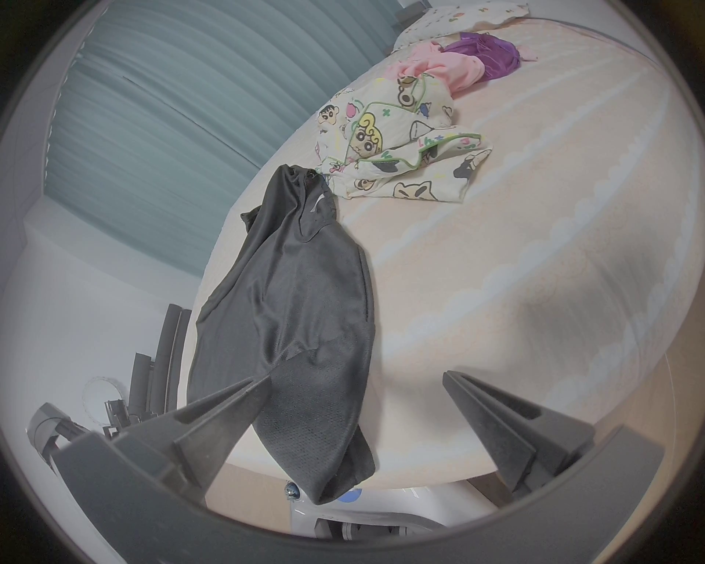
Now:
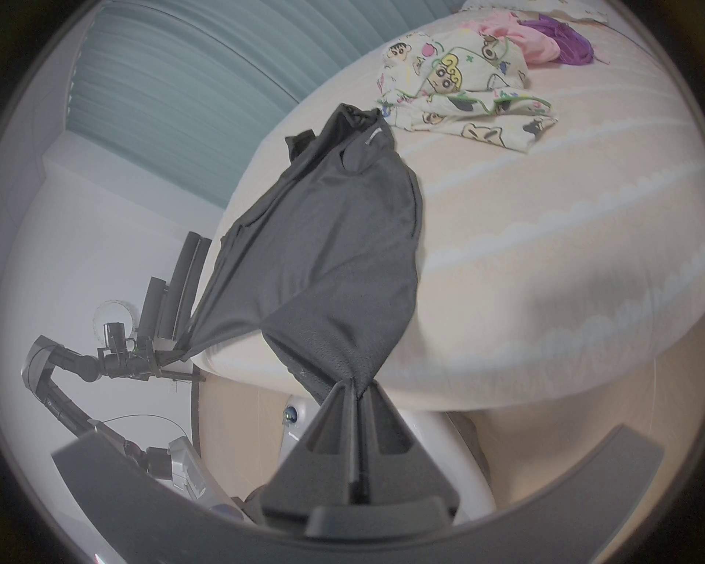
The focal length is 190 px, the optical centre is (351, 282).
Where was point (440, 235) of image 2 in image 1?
[381, 319]
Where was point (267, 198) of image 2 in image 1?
[231, 279]
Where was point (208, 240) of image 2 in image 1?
[188, 312]
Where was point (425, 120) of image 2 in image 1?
[358, 187]
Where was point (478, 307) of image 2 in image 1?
[429, 396]
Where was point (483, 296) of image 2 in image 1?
[432, 383]
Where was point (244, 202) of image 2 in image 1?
[215, 277]
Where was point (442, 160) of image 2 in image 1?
[378, 229]
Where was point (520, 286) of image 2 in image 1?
[471, 366]
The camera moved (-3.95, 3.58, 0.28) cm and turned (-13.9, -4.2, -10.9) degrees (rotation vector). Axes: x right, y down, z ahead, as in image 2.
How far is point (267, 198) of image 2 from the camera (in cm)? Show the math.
Match in image 1: (231, 279)
Lens distortion: too large to triangulate
Depth ≈ 38.0 cm
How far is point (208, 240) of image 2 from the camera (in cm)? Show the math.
Match in image 1: (188, 312)
Lens distortion: too large to triangulate
Depth ≈ 190.4 cm
